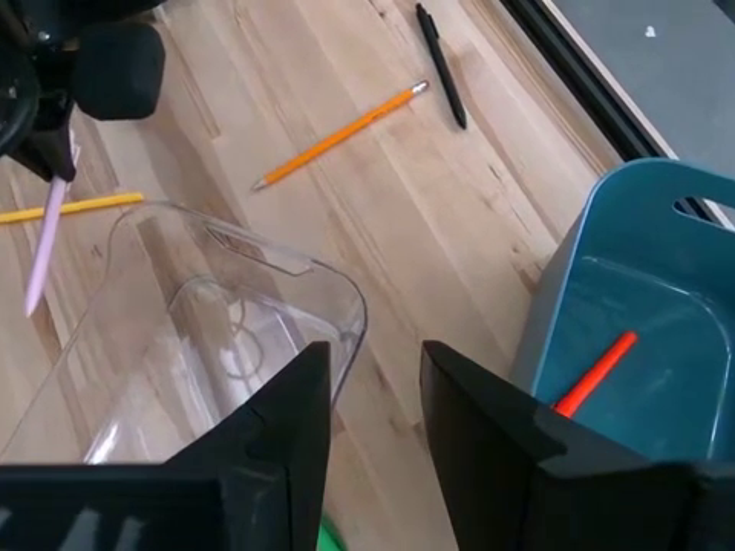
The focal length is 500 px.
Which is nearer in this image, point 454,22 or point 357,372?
point 357,372

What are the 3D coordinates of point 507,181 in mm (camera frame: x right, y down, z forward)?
(122, -83, 445)

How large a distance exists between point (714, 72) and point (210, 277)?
188.2 cm

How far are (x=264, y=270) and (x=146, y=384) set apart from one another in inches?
5.04

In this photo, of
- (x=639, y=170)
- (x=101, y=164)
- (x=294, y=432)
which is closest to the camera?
(x=294, y=432)

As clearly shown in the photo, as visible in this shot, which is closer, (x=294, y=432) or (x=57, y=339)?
(x=294, y=432)

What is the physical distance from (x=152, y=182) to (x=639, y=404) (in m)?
0.436

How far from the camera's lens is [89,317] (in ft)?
1.263

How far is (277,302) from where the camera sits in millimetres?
399

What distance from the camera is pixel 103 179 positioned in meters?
0.425

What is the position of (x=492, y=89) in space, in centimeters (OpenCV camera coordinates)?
(11.6, -17.5, 47.5)

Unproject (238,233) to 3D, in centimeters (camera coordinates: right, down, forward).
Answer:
(-11.0, -3.6, 41.6)

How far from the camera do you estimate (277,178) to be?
43.3 centimetres

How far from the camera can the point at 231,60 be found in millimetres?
471

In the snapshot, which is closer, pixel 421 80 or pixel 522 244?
pixel 522 244

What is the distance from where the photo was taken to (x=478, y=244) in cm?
42.5

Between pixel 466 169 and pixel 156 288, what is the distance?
28.4cm

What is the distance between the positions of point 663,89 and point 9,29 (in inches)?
72.77

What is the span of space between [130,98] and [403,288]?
9.48 inches

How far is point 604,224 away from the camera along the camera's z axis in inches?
14.79

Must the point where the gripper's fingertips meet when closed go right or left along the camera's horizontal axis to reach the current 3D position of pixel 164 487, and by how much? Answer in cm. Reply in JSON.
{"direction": "left", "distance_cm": 1.7}

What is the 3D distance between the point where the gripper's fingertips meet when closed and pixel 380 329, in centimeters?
28.9

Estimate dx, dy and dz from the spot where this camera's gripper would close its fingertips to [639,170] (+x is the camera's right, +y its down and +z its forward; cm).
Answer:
(16.5, -8.4, 20.9)

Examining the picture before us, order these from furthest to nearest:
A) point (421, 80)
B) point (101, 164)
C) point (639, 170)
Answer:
1. point (421, 80)
2. point (101, 164)
3. point (639, 170)

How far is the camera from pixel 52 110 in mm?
267

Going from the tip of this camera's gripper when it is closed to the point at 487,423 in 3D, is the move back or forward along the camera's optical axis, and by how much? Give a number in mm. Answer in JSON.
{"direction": "back", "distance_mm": 38}

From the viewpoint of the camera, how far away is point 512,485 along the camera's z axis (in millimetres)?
65
